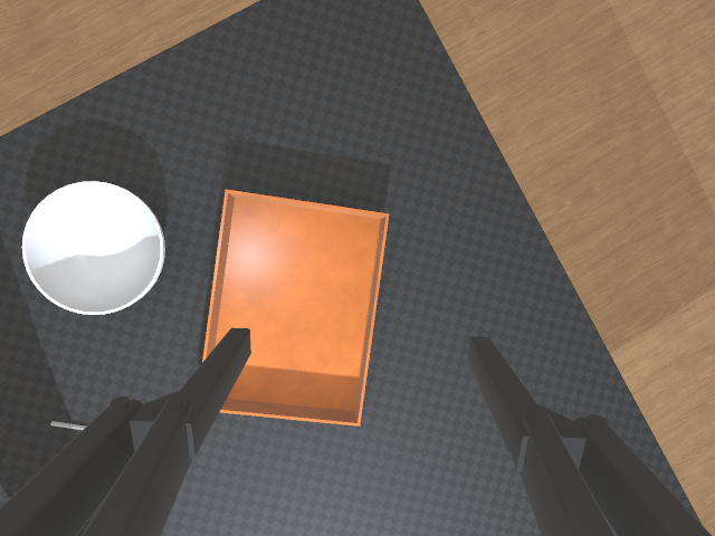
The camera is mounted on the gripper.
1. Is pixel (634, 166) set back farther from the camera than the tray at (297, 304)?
Yes.
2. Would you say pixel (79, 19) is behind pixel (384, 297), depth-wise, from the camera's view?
Yes.
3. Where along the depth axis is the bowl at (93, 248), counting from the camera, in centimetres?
46.0
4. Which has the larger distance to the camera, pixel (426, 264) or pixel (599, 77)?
pixel (599, 77)
